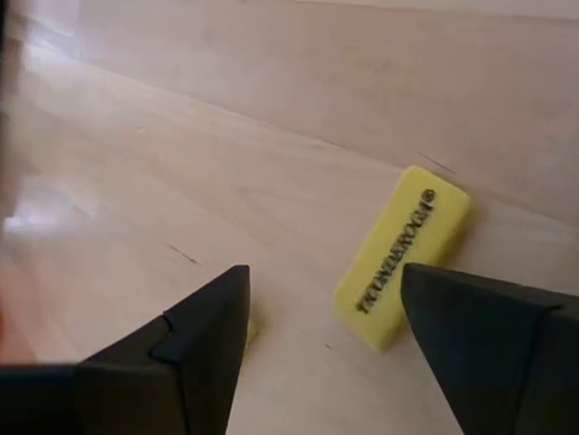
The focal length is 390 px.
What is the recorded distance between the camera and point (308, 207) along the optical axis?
14.6cm

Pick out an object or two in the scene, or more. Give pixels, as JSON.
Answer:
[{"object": "yellow eraser", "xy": [403, 256]}]

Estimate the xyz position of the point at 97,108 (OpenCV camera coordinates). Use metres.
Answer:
(-0.125, -0.071, 0.255)

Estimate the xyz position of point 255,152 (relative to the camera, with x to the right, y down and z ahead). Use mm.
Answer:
(-14, -27, 164)

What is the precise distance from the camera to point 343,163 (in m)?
0.14

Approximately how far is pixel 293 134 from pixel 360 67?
3.5cm

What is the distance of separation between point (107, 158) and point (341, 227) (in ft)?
0.57

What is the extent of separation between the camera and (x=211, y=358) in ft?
0.25

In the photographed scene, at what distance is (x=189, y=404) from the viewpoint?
0.07 metres

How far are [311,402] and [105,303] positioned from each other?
6.29 inches

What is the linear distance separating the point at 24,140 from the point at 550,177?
0.39 meters

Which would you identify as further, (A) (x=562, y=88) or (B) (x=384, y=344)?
(B) (x=384, y=344)

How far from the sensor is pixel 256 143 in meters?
0.16

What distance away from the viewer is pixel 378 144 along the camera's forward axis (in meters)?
0.13

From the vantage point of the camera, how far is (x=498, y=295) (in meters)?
0.07

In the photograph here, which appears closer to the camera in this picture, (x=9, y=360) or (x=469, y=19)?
(x=469, y=19)

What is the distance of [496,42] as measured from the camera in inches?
4.16

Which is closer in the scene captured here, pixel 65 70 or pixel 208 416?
pixel 208 416
